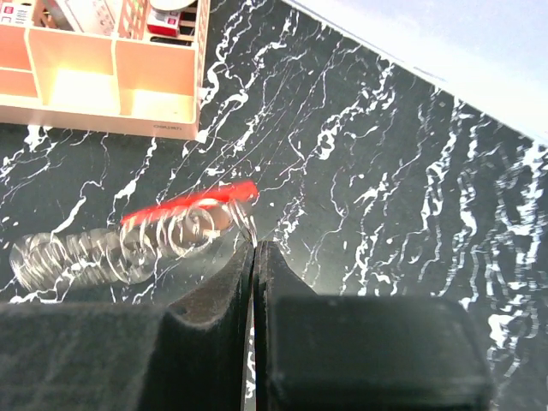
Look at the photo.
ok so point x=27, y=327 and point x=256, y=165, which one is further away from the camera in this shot point x=256, y=165
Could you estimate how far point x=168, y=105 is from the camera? 41.9cm
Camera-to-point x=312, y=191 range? 42.4cm
